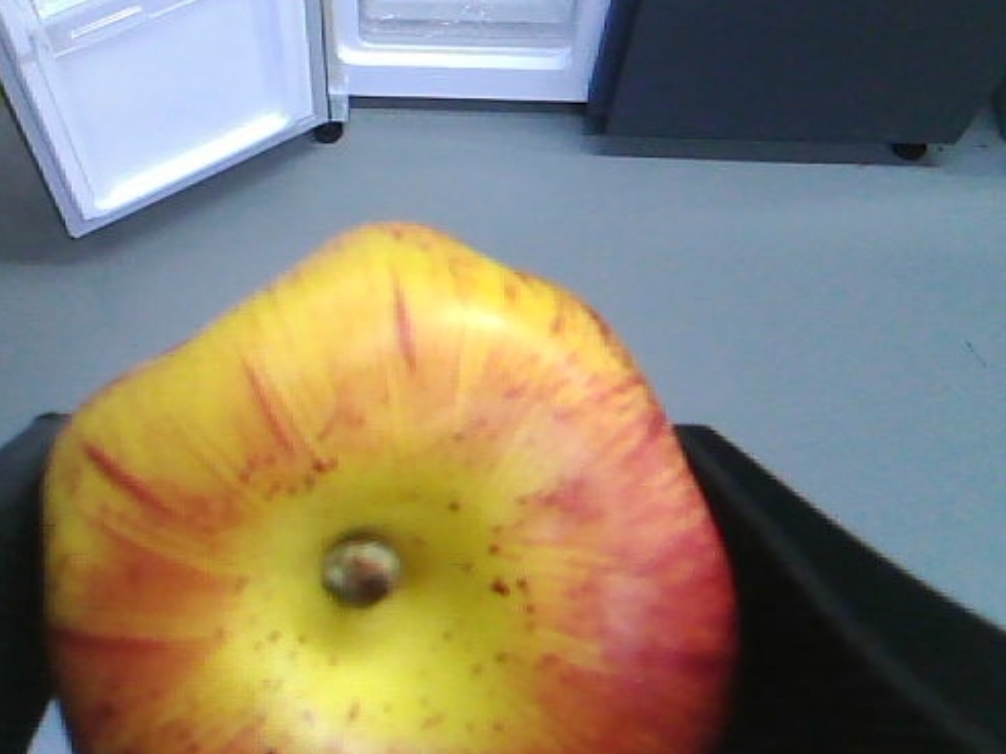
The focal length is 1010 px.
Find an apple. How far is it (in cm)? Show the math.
Location: (390, 523)
Opposite edges: (44, 493), (699, 493)
Span in the image = 699 - 44 = 655 px
Physical span ≈ 6.3 cm
Depth = focal length * physical span / span in the image = 1010 * 6.3 / 655 = 9.7 cm
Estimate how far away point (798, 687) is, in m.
0.084
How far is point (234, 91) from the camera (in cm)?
125.7
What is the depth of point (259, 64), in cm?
124.9
